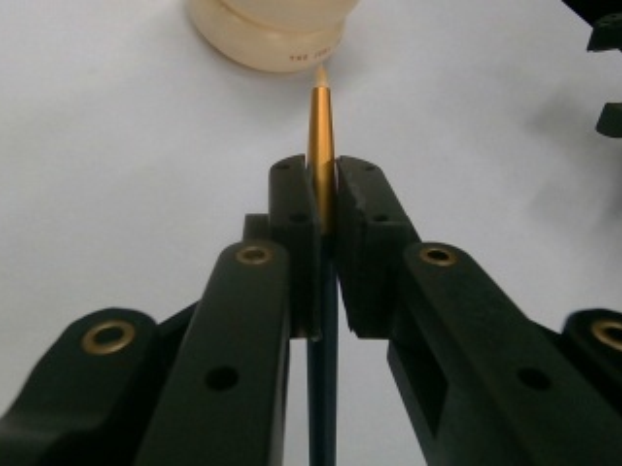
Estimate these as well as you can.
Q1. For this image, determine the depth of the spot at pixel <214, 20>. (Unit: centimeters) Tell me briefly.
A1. The spot at pixel <214, 20> sits 23.8 cm from the camera.

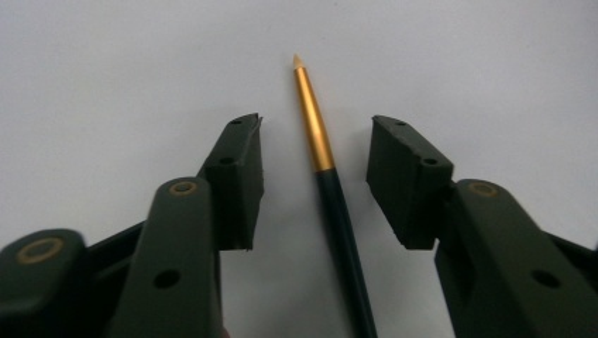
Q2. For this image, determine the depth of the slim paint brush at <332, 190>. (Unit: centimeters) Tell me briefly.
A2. The slim paint brush at <332, 190> sits 10.4 cm from the camera.

